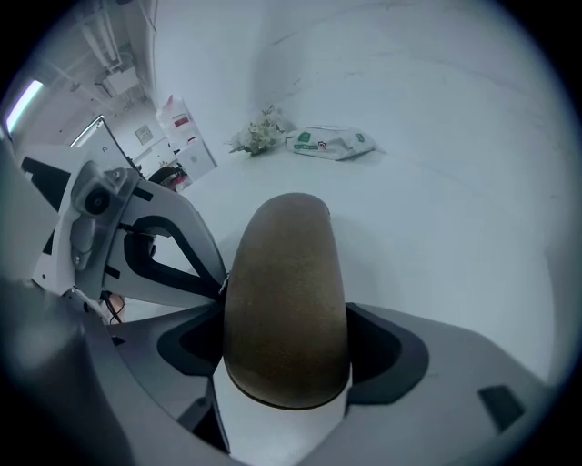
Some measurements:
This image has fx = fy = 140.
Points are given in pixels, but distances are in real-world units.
Measure point (285,187) to point (396,207), straight line. approx. 16.8 cm
Measure point (353,290) to point (200,307), straight line. approx. 12.2 cm
Measure point (406,252) to point (391,121), straight line. approx. 26.2 cm
Need depth of point (200,307) from the camera. approx. 8.1 cm
Measure how much further back point (391,121) is relative to point (406,252). approx. 7.0 cm
Verify: point (285,187) has smaller depth from the camera than point (353,290). Reply YES or NO. NO
